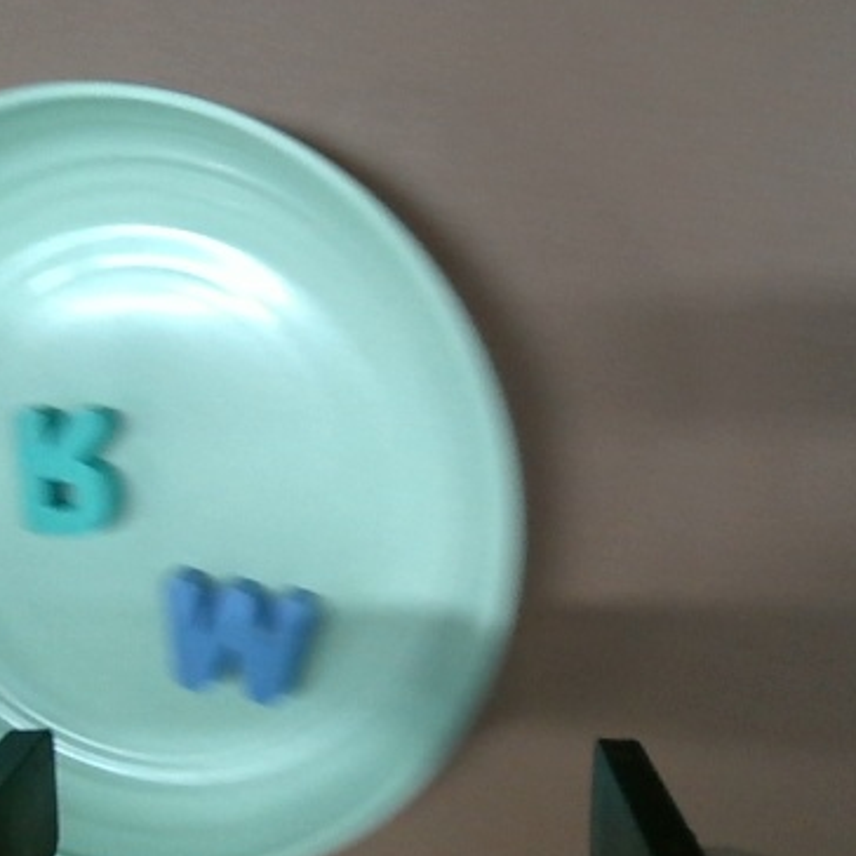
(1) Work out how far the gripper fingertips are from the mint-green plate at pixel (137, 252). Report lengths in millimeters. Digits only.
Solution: 135
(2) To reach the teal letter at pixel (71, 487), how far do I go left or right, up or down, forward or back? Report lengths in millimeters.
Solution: left: 73, up: 42, forward: 82
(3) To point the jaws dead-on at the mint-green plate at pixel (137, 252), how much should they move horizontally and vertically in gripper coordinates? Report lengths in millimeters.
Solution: left: 51, up: 103
